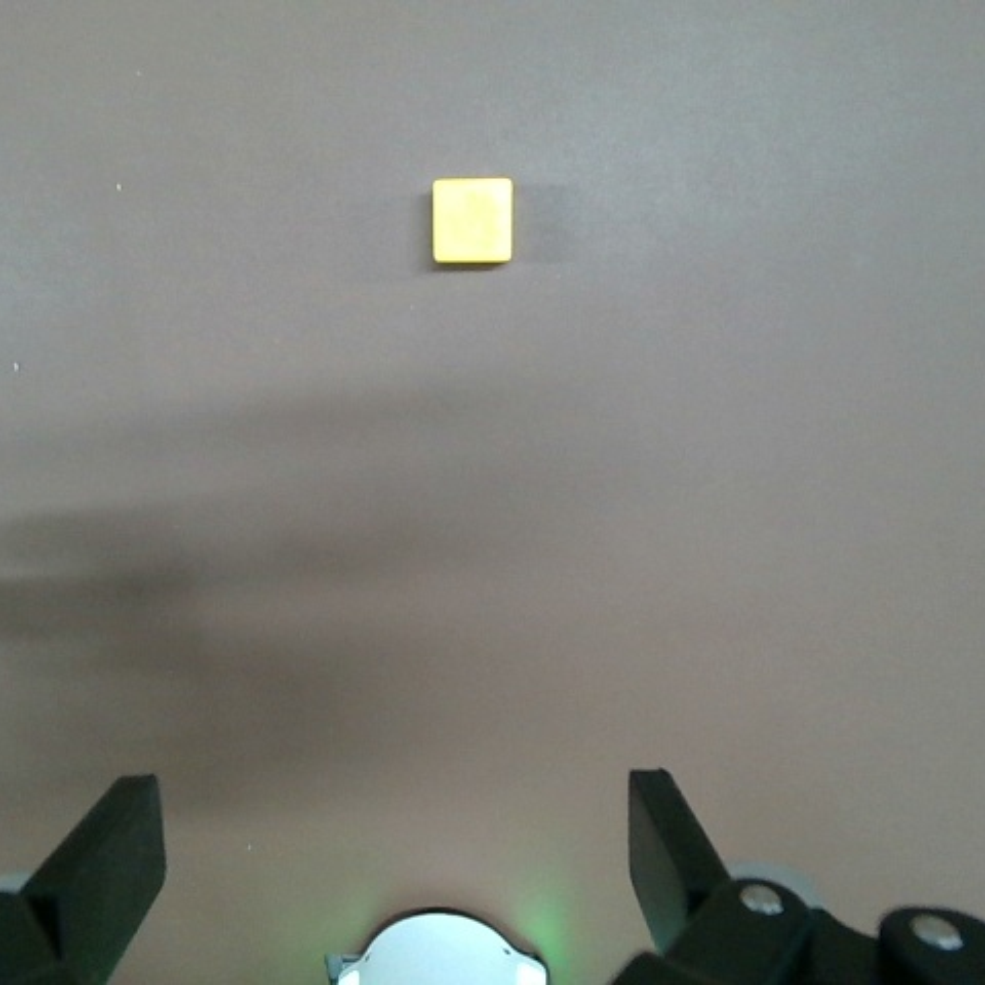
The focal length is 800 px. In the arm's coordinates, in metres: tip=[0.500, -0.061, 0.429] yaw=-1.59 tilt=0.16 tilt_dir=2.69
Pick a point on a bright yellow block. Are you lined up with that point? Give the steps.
Bright yellow block: at (473, 206)
Where the gripper would land: (467, 422)
Error right in the picture ≈ 0.005 m
Error up in the picture ≈ 0.147 m
Picture right, in the arm's axes = (cos(yaw), sin(yaw)) = (cos(-1.59), sin(-1.59)) = (-0.019, -1.000)
Picture up, in the arm's axes = (-sin(yaw), cos(yaw)) = (1.000, -0.019)
Move = error right × picture right + error up × picture up = 0.005 × (-0.019, -1.000) + 0.147 × (1.000, -0.019) = (0.147, -0.008) m
Goal = tip + move = (0.500, -0.061) + (0.147, -0.008) = (0.647, -0.069) m
Length of the move = √(0.147² + (-0.008)²) = 0.147 m
Lined up (within 0.02 m)? 0.147 ≥ 0.02, so no
